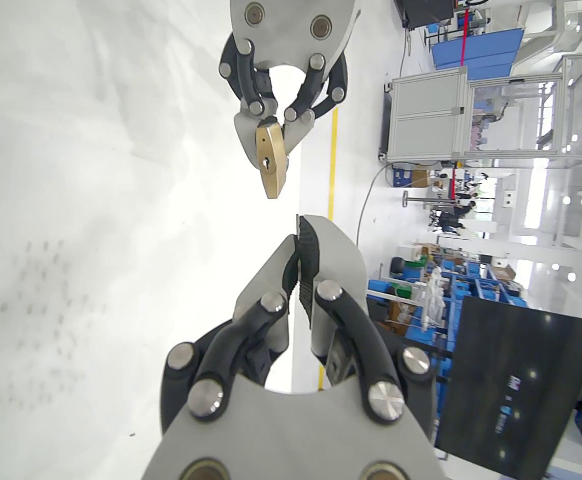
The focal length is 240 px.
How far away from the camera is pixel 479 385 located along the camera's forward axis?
180.1 centimetres

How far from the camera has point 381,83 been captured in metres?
2.83

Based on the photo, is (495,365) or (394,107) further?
(394,107)

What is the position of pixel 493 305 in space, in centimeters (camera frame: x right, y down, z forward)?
(147.1, 47.5, 172.5)

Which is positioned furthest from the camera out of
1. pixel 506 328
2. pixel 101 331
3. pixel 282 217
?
pixel 506 328

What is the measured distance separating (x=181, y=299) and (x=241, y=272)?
0.10m

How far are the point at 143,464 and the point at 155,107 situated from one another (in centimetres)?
42.2

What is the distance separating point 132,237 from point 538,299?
7.75 m

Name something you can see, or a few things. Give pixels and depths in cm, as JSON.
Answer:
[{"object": "dark screen", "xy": [512, 388], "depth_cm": 168.2}]

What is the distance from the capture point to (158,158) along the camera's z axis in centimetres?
25.1

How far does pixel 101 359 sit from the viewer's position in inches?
9.12

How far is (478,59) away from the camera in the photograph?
548.6 cm

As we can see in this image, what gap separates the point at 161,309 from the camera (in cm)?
27.9

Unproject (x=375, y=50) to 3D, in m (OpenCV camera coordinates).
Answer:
(0.956, -2.120, 2.572)

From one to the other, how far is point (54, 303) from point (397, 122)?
3341mm

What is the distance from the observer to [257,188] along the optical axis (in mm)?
378

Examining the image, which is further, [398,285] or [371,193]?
[398,285]

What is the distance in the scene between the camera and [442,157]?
8.454 ft
